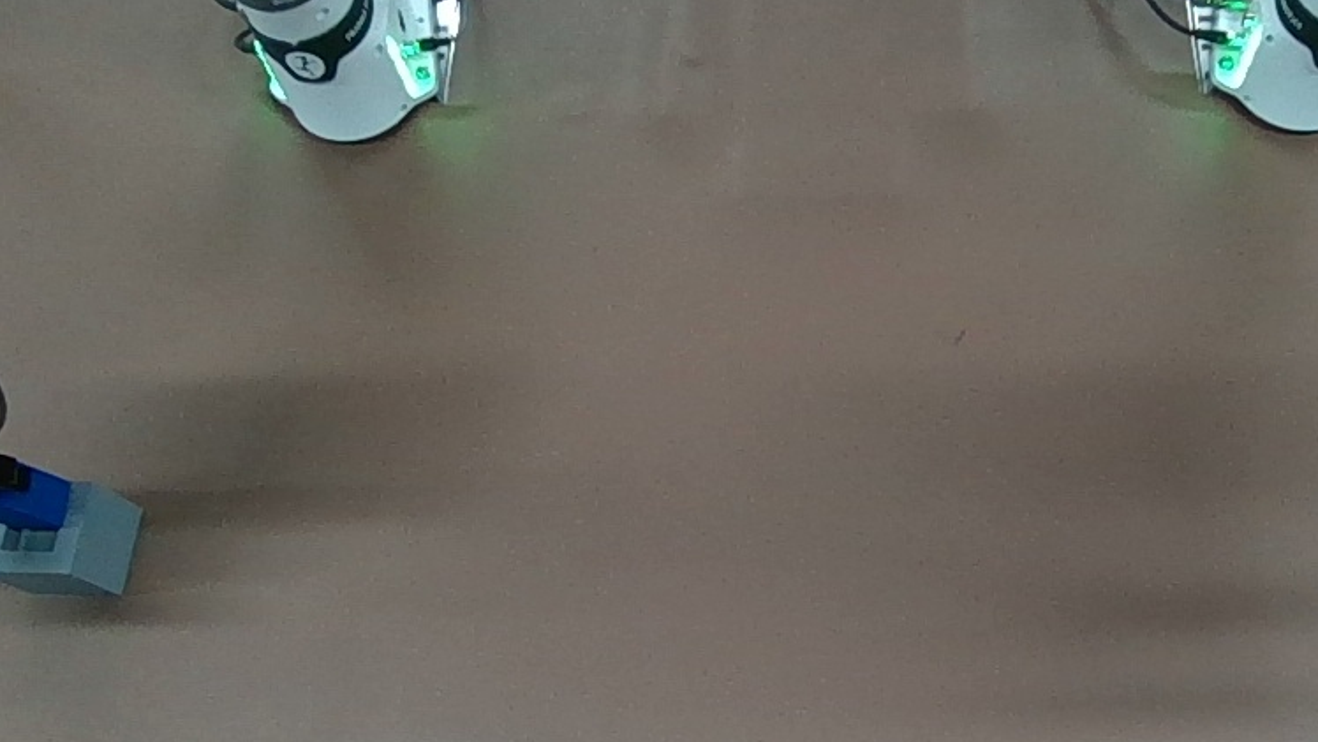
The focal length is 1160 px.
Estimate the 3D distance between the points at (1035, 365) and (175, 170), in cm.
96.9
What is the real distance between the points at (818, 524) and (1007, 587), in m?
0.19
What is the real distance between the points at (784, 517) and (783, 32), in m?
0.59
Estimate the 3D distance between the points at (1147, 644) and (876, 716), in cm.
26.1
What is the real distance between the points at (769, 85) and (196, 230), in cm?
64.4
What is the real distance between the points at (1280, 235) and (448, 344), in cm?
88.5
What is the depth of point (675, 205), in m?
1.26
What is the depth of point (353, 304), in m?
1.23
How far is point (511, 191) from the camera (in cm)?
127.2
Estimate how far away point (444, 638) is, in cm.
109.9
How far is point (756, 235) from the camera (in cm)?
123.9
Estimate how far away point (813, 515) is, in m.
1.13
